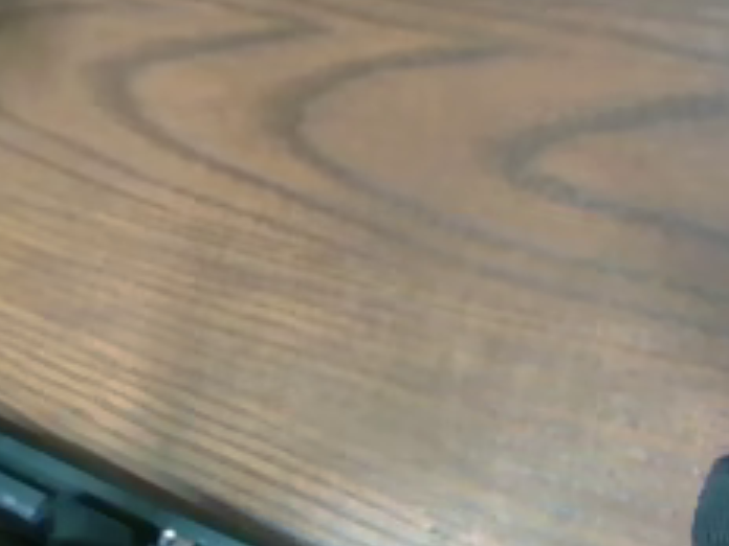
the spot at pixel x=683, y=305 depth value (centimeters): 35.2
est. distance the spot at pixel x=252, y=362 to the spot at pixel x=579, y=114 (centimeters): 15.1
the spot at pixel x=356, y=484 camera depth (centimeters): 36.4
